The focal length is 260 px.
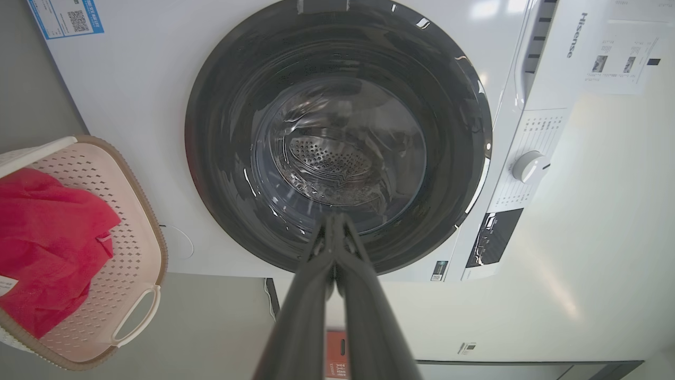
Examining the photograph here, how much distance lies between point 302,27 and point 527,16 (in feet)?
0.980

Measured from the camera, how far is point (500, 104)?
38.7 cm

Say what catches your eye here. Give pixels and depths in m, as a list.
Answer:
- laundry basket [137, 211]: 0.455 m

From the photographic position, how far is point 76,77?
410 mm

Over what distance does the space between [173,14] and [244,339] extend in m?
1.286

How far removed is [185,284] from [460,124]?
33.61 inches

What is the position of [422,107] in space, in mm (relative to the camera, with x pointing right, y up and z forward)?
(129, 126, 393)

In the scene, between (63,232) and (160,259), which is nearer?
(63,232)

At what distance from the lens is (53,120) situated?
0.413m

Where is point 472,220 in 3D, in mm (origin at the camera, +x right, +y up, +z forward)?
(260, -58, 502)

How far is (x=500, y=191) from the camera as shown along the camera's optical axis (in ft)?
1.545

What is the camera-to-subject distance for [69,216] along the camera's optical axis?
36.7cm

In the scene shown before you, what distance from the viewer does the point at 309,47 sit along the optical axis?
1.157 feet

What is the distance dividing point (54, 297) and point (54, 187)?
6.46 inches

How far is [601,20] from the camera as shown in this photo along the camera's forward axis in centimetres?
32.4

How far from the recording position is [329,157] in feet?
1.622
